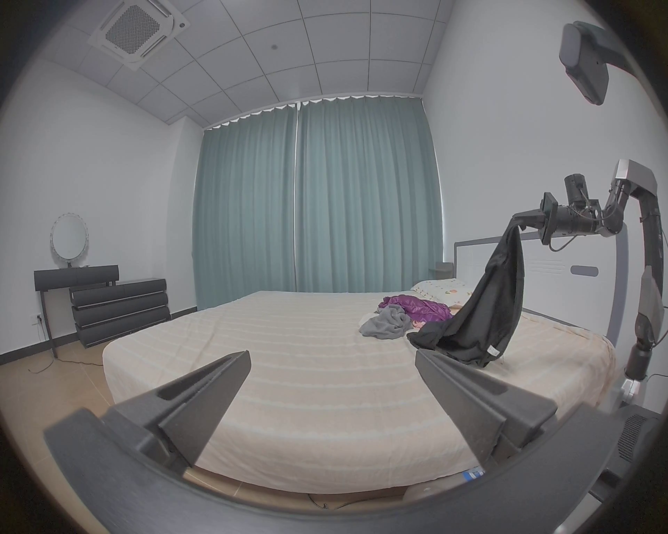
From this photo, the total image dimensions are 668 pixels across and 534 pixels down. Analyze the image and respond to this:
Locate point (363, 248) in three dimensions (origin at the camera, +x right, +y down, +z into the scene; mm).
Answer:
(323, -199, 1929)

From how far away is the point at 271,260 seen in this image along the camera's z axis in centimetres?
205.4

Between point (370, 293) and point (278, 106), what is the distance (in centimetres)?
276.6

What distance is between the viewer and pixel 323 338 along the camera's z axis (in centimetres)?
70.6

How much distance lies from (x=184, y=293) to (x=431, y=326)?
2.86 metres

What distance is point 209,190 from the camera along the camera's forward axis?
6.991ft

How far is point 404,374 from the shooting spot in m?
0.44

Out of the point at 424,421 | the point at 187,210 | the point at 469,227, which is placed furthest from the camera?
the point at 187,210

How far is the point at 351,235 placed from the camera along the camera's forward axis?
6.357 feet

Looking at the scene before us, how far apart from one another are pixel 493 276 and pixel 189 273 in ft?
10.03

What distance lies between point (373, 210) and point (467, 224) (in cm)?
95.9

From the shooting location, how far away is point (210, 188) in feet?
6.98

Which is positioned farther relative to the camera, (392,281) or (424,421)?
(392,281)

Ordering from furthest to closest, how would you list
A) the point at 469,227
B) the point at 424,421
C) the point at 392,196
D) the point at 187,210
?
the point at 187,210 > the point at 392,196 > the point at 469,227 > the point at 424,421

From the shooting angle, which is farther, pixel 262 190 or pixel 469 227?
pixel 262 190

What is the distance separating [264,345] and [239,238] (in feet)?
6.13

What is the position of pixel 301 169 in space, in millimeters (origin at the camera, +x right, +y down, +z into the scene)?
(-388, -1155, 1962)

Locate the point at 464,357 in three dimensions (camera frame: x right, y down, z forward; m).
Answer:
(0.378, 0.263, 0.415)

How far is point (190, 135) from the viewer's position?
1.87 m

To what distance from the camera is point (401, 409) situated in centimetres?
31.6

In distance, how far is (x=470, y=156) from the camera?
1148 millimetres

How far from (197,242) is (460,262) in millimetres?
3223
